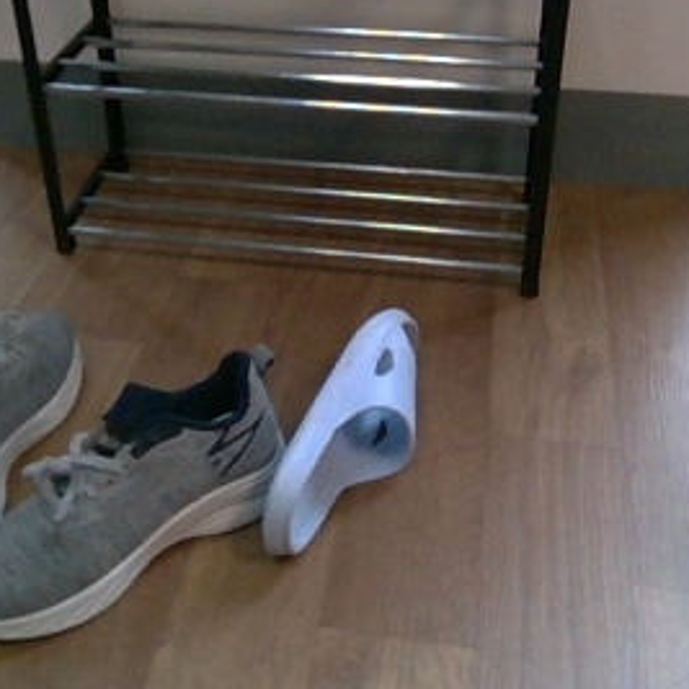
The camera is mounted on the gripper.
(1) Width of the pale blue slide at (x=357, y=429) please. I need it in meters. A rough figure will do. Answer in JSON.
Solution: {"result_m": 0.08}
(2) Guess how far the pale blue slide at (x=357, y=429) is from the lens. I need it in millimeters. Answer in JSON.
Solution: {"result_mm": 810}
